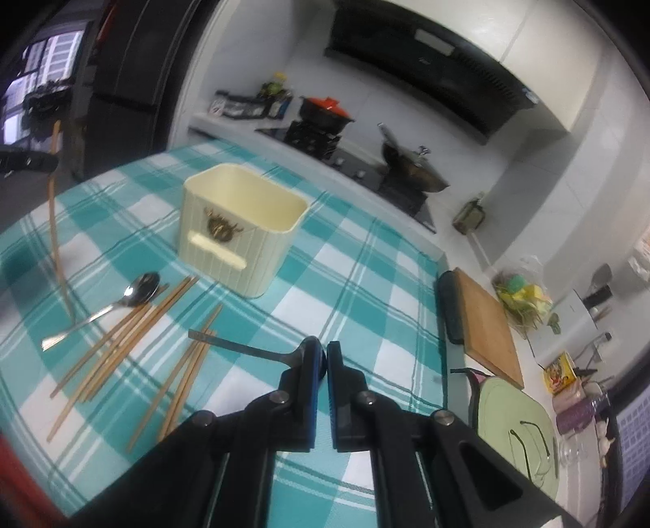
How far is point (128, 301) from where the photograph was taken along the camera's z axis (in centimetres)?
24.7

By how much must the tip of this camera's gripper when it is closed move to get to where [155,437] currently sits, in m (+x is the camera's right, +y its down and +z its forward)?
(-0.165, 0.119, 0.042)

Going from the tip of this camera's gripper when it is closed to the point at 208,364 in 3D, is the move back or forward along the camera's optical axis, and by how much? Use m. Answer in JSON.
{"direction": "forward", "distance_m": 0.128}

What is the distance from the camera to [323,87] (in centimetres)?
98.3

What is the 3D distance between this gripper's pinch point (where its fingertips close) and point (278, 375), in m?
0.19

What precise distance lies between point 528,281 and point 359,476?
2.534 ft

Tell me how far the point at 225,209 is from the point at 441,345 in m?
0.48

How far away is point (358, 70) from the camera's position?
34.86 inches

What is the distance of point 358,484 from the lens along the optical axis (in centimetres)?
22.0

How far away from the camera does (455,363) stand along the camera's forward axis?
1.288 feet

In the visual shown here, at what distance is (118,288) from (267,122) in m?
1.01

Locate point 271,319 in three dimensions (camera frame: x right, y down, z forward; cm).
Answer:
(-6.9, 5.4, 34.5)

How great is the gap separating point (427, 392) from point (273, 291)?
1.014 ft

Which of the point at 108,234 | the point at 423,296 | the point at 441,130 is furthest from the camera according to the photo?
the point at 441,130

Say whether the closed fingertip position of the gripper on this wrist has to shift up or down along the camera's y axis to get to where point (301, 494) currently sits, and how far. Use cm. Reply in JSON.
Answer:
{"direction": "down", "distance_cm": 18.9}

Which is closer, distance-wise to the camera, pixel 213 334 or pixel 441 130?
pixel 213 334

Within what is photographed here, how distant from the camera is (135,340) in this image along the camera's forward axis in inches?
8.77

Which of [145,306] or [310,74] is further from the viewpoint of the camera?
[310,74]

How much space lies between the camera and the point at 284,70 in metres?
0.96

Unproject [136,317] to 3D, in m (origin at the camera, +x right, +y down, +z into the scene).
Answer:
(-0.223, 0.044, 0.241)

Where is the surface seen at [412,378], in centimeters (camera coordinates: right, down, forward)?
(15.3, 16.2, 37.5)

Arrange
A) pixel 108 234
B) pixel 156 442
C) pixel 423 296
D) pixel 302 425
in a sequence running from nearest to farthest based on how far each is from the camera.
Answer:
pixel 302 425, pixel 156 442, pixel 108 234, pixel 423 296

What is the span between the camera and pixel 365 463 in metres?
0.24

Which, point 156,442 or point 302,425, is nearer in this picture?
point 302,425

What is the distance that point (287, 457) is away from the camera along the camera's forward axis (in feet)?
0.72

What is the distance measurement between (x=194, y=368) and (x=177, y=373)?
0.071 feet

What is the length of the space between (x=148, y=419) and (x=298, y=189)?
2.104 ft
